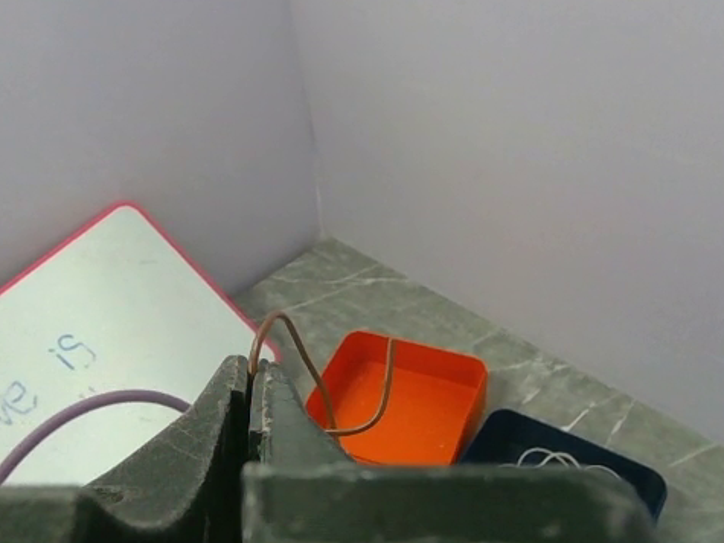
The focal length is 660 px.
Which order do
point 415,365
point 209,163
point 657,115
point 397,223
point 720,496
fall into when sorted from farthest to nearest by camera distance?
1. point 397,223
2. point 209,163
3. point 415,365
4. point 720,496
5. point 657,115

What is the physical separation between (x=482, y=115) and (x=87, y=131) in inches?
18.44

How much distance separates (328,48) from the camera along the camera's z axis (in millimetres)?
915

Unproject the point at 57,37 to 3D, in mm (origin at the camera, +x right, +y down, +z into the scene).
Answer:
(-340, -261, 706)

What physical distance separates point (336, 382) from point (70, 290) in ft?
1.147

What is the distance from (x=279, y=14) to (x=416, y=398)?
55.3 centimetres

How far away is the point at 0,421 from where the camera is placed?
0.687 m

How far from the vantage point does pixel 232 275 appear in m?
1.045

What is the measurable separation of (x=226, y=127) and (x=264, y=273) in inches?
10.35

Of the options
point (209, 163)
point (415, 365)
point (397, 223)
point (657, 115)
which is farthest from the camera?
point (397, 223)

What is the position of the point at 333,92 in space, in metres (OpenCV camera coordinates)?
(-0.044, -0.256, 0.955)

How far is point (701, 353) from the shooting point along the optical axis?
72.9 cm

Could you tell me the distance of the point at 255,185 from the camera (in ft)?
3.307

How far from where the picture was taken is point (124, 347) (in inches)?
30.45

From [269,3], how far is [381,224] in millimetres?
355

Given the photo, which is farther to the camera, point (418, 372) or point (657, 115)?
point (418, 372)

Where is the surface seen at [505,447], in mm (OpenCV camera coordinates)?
(159, 199, 766)

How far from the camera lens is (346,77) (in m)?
0.920

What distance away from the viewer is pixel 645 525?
1.38 inches

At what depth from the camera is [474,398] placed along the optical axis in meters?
0.764

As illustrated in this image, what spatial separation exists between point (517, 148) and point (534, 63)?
100 millimetres

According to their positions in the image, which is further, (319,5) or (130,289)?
(319,5)

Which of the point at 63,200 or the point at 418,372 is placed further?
the point at 418,372
